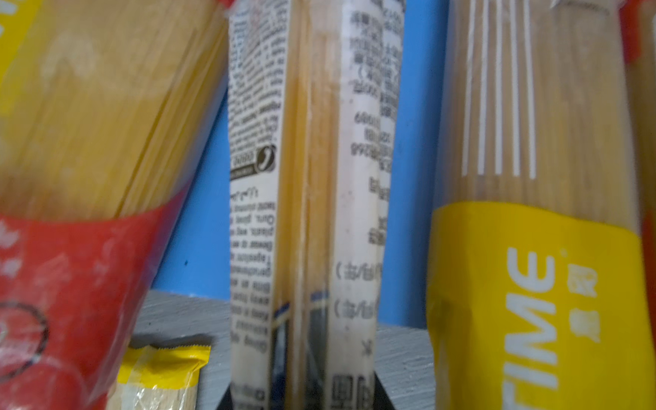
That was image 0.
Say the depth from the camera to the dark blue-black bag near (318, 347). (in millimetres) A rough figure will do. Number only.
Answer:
56
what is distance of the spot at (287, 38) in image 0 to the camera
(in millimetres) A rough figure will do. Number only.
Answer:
74
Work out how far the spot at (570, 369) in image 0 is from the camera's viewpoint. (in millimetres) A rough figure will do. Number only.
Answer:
86
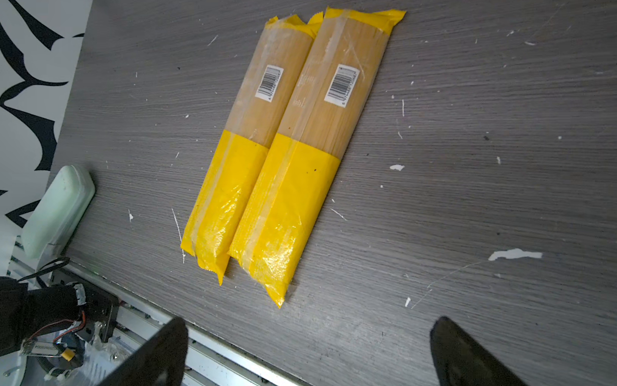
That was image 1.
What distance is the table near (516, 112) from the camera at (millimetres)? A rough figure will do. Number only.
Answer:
209
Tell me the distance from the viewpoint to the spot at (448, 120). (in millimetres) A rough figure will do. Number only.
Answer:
231
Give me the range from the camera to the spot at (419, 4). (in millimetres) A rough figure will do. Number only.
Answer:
256
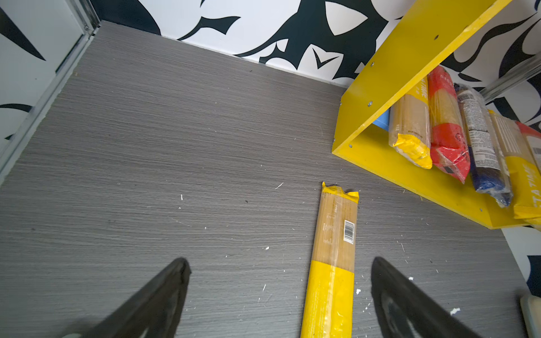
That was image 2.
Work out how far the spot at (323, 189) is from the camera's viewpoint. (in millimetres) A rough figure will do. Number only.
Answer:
416
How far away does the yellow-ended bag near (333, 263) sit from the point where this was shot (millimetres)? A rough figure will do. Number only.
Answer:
344
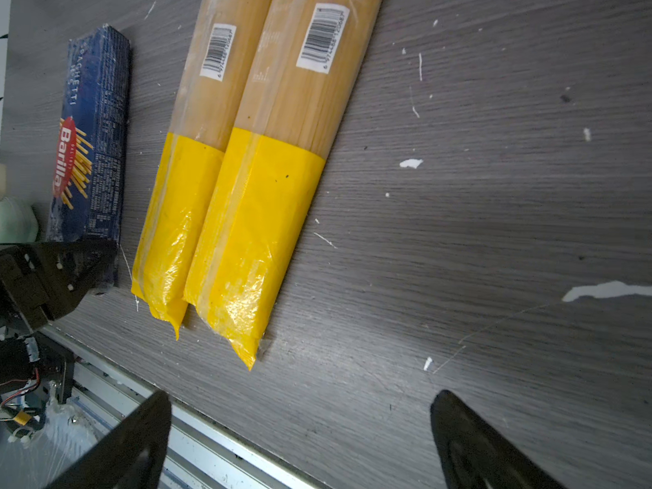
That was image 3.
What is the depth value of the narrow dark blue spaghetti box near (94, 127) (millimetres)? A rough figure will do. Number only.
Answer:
274
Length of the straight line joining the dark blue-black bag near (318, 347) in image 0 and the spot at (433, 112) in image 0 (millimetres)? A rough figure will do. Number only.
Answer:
130
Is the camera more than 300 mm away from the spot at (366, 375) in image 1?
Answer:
Nope.
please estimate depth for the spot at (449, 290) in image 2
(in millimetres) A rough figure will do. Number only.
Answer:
416
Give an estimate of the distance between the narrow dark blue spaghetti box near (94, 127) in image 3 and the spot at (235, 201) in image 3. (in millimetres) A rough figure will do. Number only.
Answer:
214
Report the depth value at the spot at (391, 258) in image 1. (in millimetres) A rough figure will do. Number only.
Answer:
238
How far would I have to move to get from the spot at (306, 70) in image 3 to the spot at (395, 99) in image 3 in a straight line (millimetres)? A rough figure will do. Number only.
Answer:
61
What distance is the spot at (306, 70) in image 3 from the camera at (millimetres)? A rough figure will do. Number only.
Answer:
181
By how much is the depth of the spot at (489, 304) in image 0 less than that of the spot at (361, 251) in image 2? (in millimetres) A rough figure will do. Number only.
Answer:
306
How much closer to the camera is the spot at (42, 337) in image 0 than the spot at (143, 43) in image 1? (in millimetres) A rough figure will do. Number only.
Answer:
402
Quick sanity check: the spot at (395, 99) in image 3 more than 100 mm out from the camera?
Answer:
Yep.
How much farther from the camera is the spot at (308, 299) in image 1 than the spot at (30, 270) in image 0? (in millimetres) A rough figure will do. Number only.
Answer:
201
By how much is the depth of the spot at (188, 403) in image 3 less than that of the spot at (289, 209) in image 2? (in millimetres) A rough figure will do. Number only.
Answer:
143
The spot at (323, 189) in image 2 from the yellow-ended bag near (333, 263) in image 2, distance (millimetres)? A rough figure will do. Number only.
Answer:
137
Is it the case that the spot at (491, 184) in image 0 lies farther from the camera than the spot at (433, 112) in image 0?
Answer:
Nope.
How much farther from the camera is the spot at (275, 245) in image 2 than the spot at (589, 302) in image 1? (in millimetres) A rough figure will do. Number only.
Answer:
175
